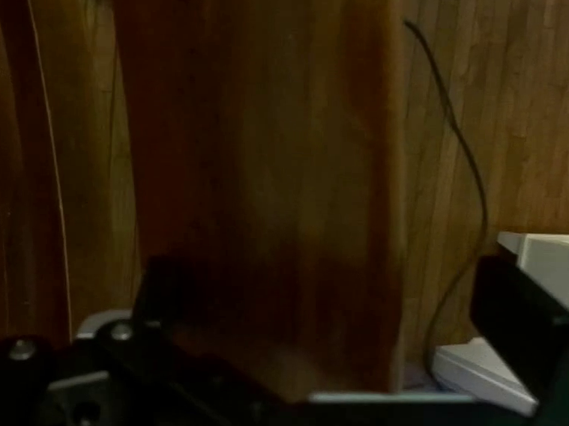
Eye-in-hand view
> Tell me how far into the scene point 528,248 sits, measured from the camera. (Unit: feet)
6.9
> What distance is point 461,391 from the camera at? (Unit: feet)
6.0
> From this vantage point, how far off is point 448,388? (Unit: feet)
6.1
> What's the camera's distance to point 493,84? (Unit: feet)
6.1
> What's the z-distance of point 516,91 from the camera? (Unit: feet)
6.3
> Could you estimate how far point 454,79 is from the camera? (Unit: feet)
5.8
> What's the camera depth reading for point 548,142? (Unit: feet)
6.7
